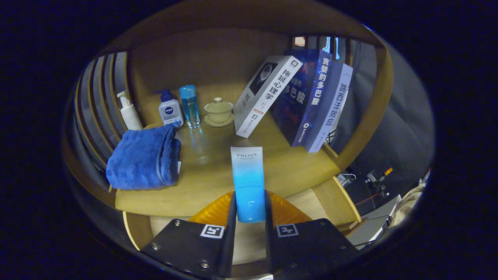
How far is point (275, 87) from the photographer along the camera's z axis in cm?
22.8

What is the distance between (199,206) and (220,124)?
0.24 meters

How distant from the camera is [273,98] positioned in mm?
244

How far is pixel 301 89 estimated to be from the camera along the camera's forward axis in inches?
9.00

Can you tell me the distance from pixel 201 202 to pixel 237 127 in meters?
0.20

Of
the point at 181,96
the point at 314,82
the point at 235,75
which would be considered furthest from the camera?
the point at 235,75

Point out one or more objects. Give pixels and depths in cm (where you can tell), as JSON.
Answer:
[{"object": "blue-and-white tube", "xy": [247, 174], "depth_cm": 14.3}, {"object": "saucer", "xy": [216, 125], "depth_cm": 32.5}, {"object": "small white bottle", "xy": [170, 110], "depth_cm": 27.9}, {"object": "folded blue towel", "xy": [143, 158], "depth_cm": 16.3}, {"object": "white pump bottle", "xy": [129, 111]}, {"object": "clear blue bottle", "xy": [189, 106]}]

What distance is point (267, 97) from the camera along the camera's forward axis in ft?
0.80

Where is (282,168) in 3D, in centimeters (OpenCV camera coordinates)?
(6.4, 5.2, 25.0)

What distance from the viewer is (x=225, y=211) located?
0.10 metres

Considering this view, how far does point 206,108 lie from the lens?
1.010ft

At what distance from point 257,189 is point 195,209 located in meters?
0.12

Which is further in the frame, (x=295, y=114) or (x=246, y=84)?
(x=246, y=84)

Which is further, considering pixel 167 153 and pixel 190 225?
pixel 167 153

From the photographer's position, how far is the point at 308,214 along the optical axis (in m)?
0.27

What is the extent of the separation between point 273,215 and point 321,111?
0.24m

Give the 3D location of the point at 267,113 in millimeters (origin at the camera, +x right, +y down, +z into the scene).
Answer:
(55, -124, 422)

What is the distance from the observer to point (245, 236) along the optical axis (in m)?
0.22
